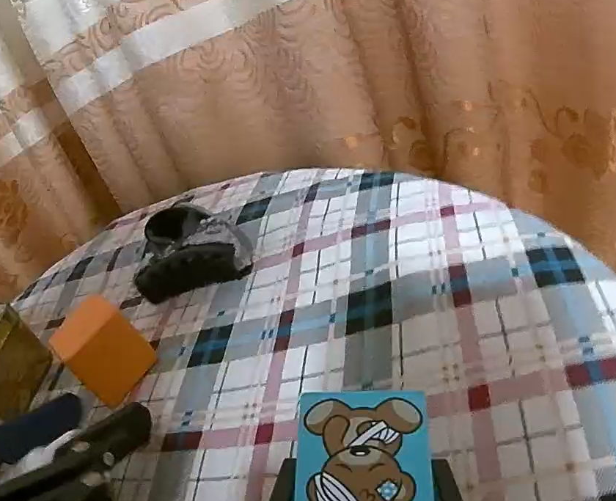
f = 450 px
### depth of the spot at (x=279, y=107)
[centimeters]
The camera is 35.2 cm from the spot at (x=279, y=107).

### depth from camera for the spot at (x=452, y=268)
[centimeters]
It's roughly 18.6 cm from the lens.

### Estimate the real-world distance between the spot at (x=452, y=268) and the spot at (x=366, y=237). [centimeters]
About 5.4 cm apart.

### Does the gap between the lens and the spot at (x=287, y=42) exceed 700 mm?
no

